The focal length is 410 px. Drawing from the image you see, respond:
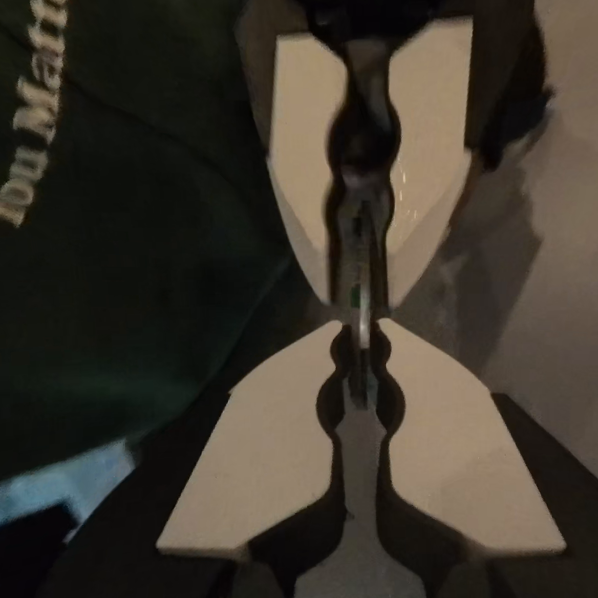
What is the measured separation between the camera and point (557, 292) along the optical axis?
22.8 centimetres

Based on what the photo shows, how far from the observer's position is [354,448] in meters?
0.294

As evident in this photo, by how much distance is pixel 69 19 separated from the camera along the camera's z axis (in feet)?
0.689

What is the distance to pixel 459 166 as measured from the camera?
0.132m

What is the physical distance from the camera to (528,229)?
9.62 inches

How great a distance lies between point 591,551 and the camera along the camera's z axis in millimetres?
52

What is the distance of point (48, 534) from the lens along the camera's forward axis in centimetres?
82.6

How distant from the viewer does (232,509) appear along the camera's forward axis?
2.66 inches

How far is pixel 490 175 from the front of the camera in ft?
0.866
